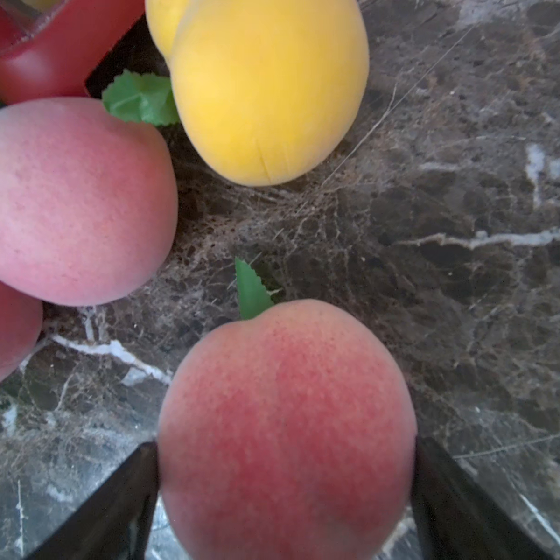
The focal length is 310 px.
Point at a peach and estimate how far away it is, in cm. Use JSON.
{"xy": [287, 423], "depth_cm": 8.0}
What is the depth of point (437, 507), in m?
0.079
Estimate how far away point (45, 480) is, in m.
0.163
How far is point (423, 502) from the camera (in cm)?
8.6
